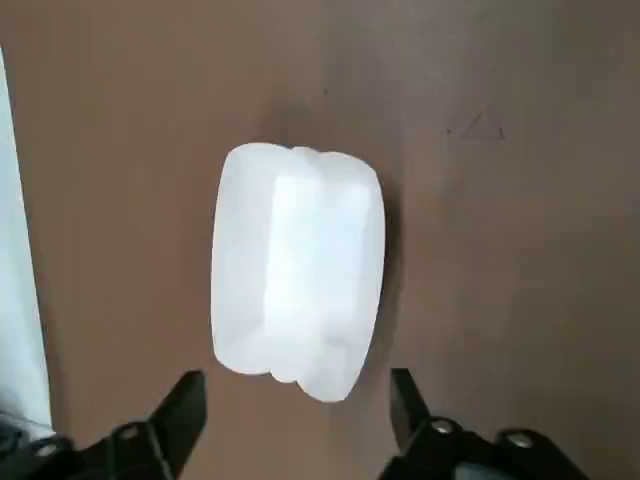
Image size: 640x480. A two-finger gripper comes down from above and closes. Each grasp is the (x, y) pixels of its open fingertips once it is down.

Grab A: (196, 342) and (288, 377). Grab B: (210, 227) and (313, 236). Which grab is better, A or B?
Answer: B

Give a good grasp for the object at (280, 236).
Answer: [[219, 170], [300, 263]]

